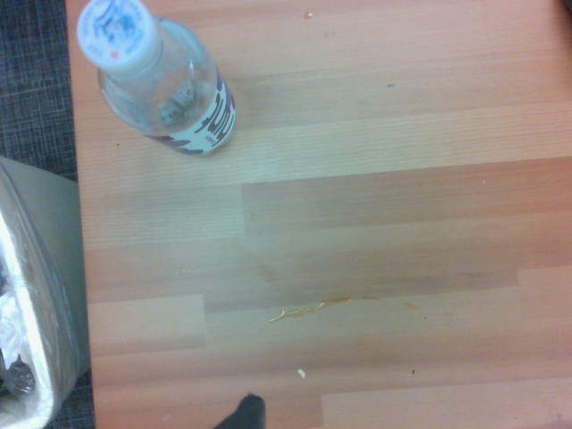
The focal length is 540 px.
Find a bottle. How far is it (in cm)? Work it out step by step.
Location: (165, 80)
Edge pixels: (107, 103), (203, 44)
Size in the image = √((203 - 107)² + (103 - 44)²) = 113 px
True size ≈ 6.4 cm
Distance = focal length × true size / size in the image = 540 × 6.4 / 113 = 30.6 cm
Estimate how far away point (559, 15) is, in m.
0.444
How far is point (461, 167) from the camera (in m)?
0.441
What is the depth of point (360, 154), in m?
0.443
